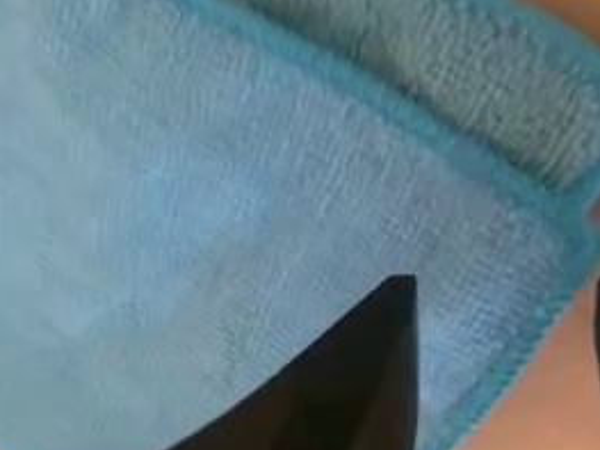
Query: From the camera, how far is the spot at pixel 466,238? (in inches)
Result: 4.6
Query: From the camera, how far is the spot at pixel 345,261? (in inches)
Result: 5.1
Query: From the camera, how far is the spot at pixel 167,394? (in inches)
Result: 6.7
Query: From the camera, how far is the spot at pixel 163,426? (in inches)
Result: 6.9
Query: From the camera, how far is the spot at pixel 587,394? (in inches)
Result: 4.8
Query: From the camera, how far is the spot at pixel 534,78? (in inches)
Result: 4.0
